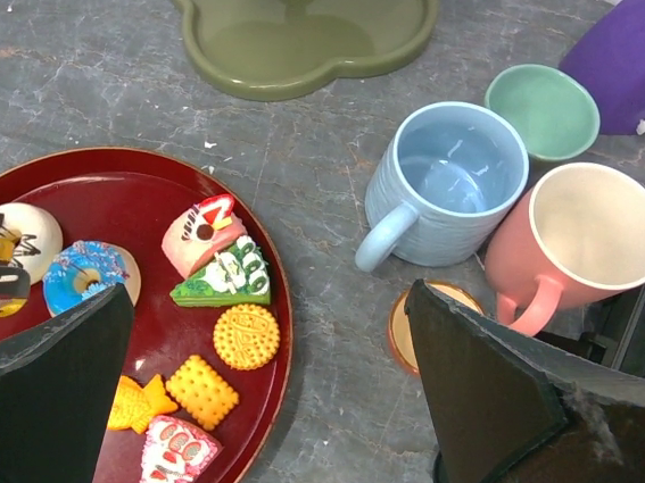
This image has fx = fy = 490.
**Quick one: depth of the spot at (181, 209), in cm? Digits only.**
39.5

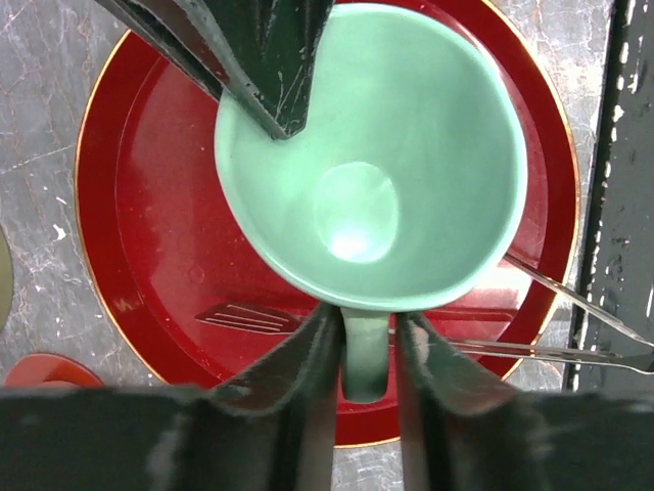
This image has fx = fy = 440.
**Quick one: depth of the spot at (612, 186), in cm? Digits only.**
25.2

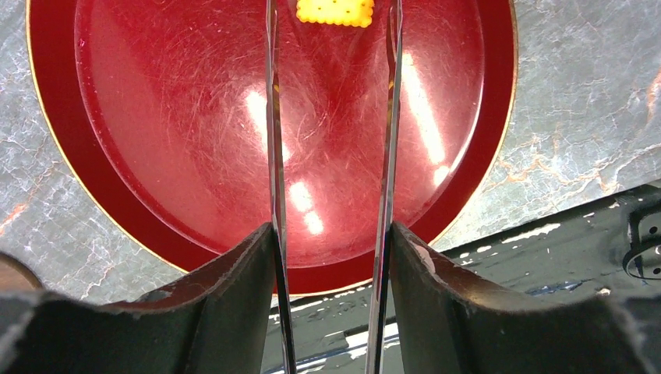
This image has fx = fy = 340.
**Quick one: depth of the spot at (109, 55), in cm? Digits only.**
22.7

